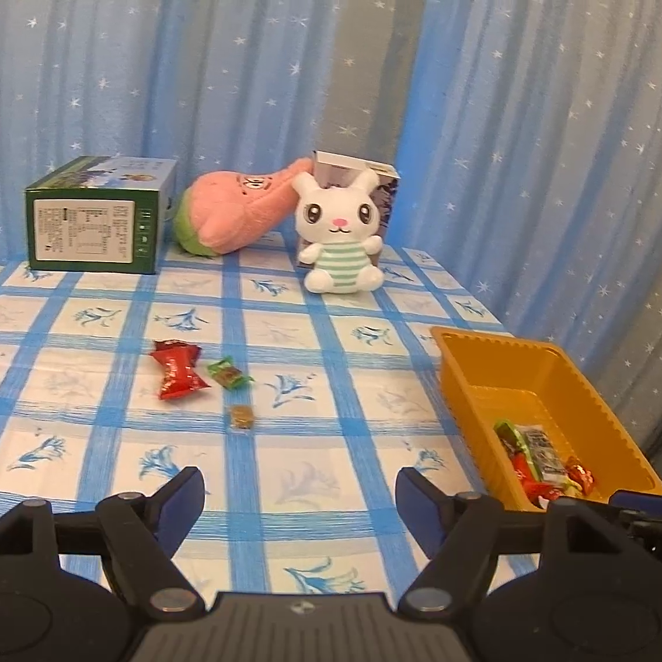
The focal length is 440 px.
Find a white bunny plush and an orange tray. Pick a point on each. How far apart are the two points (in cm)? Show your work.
White bunny plush: pixel (337, 219), depth: about 60.0 cm
Orange tray: pixel (492, 377), depth: about 53.4 cm
Gap in the image plane: about 30.1 cm
Depth gap = 60.0 - 53.4 = 6.6 cm
Total distance = sqrt(gap in the image plane^2 + depth gap^2) = sqrt(30.1^2 + 6.6^2) = 30.8 cm
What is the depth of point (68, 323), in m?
0.48
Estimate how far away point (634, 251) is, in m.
0.86
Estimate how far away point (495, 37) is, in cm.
63.8
